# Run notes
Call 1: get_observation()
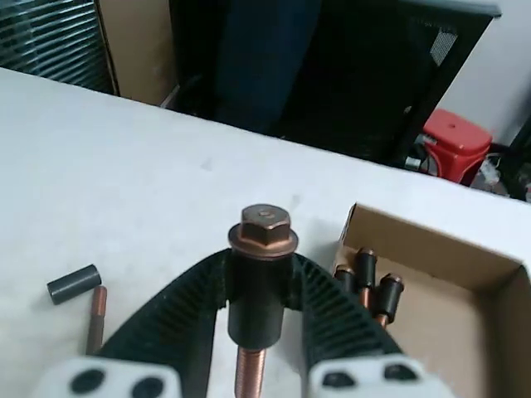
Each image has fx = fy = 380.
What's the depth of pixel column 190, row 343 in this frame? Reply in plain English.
8.6 centimetres from the camera.
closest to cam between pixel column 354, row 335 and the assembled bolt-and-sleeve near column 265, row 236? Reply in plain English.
Should be pixel column 354, row 335.
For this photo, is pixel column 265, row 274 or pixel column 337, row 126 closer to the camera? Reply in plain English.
Closer: pixel column 265, row 274
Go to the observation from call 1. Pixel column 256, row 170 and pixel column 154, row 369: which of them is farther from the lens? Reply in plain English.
Probably pixel column 256, row 170.
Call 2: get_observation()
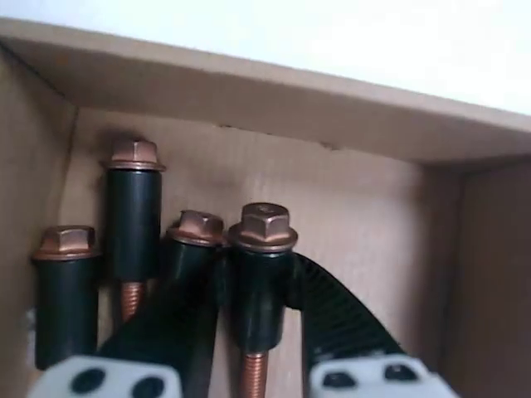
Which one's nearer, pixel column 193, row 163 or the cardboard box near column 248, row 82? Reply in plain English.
Closer: the cardboard box near column 248, row 82
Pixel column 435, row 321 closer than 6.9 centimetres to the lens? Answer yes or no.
no
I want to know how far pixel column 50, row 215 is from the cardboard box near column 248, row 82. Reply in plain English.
That's roughly 8.3 centimetres.
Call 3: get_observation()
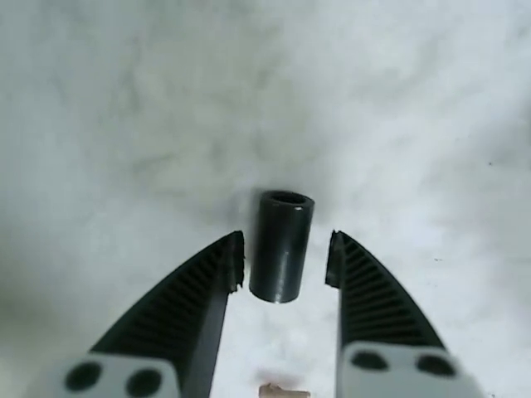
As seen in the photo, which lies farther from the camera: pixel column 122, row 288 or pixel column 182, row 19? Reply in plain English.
Pixel column 122, row 288 is further.
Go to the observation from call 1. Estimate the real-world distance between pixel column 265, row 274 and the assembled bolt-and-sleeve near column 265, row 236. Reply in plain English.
roughly 1.2 centimetres
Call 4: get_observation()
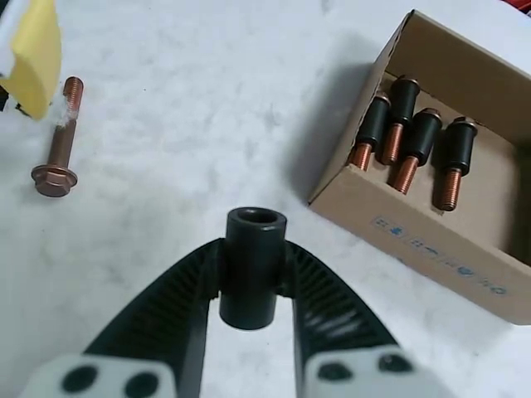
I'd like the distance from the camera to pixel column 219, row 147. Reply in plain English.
Roughly 24.0 centimetres.
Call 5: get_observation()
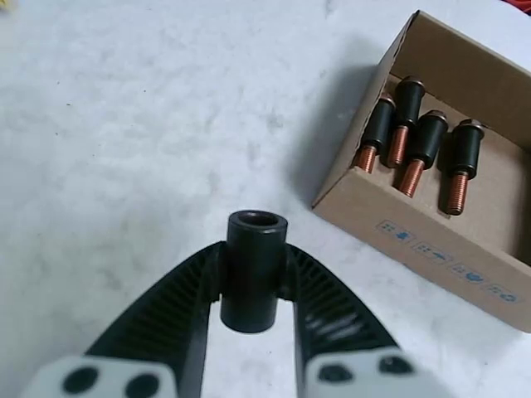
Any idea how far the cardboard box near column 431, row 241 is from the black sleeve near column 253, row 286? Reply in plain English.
Roughly 10.6 centimetres in a straight line.
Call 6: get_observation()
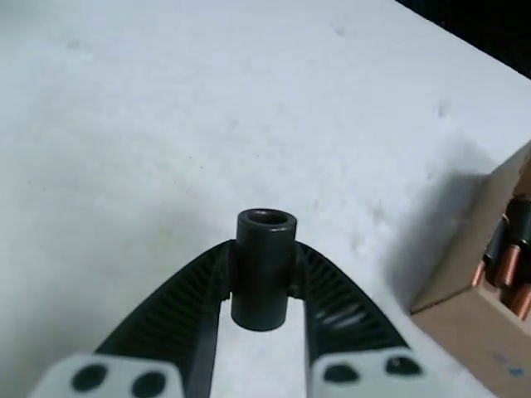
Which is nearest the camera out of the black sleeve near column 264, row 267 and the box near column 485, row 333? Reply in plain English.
The black sleeve is closer to the camera.
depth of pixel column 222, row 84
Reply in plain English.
Estimated at 29.0 centimetres.
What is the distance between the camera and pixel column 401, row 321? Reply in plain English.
Its depth is about 21.1 centimetres.
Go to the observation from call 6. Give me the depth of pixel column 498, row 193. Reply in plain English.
I'd say 23.3 centimetres.
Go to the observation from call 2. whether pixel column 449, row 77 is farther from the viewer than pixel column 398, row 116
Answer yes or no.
yes
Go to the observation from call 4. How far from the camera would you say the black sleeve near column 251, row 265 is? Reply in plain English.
Depth: 12.2 centimetres.
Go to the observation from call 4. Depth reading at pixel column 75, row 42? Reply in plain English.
Approximately 25.3 centimetres.
